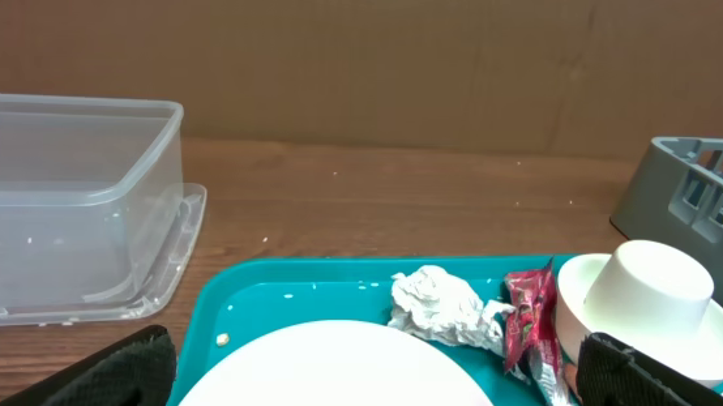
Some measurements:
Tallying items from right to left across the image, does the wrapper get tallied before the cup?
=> no
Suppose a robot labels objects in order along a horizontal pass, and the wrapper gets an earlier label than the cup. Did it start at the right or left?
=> left
